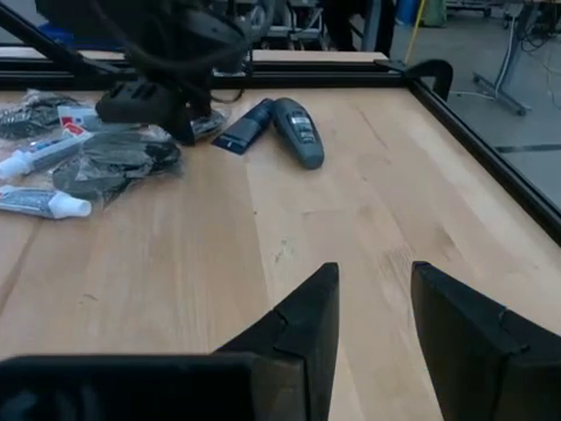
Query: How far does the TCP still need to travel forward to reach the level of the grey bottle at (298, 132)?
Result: around 0.357 meters
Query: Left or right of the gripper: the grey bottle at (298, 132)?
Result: left
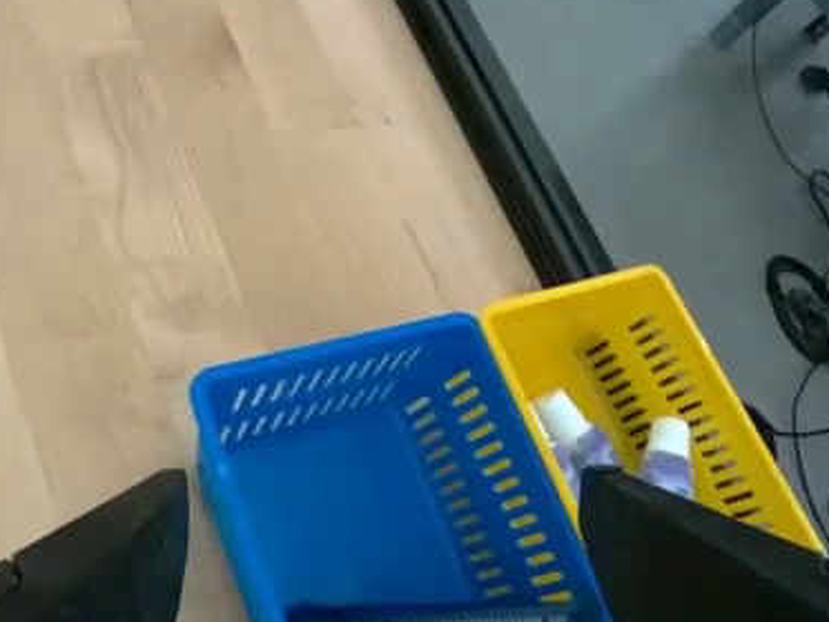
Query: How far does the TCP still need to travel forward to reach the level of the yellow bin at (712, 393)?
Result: around 0.184 meters
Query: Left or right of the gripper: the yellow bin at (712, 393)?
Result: right
